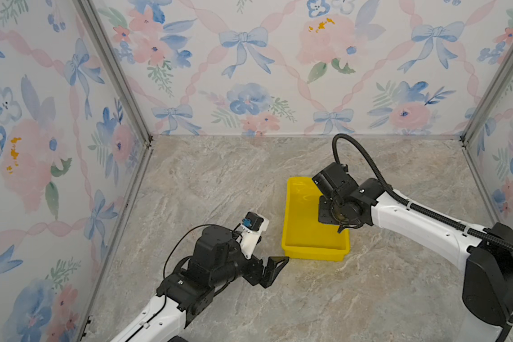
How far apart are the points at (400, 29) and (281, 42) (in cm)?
34.0
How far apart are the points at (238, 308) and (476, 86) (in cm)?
99.8
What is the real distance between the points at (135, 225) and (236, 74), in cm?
55.5
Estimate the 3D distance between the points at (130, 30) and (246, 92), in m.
0.37
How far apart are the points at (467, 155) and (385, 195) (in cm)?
77.6
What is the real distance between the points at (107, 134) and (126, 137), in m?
0.12
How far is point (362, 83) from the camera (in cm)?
109.1
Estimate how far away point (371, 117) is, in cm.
119.8
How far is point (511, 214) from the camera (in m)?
1.03
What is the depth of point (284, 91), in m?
1.11
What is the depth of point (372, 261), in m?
0.93
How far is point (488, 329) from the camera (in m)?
0.54
